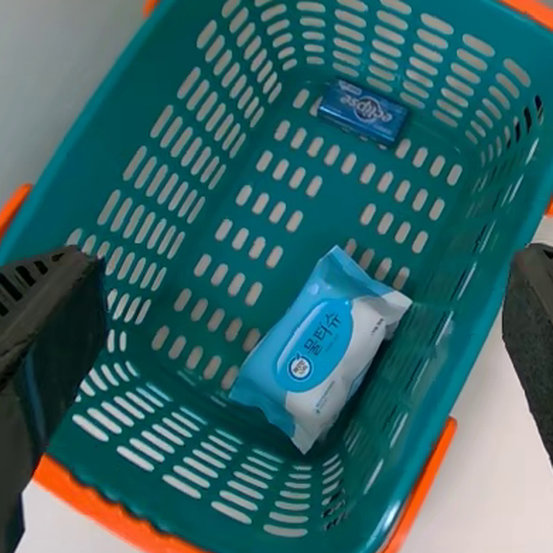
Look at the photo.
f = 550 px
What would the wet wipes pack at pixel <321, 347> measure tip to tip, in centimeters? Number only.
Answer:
14.1
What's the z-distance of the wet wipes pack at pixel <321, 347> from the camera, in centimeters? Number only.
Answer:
43.3
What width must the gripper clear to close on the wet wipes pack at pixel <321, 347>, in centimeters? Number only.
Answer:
8.2
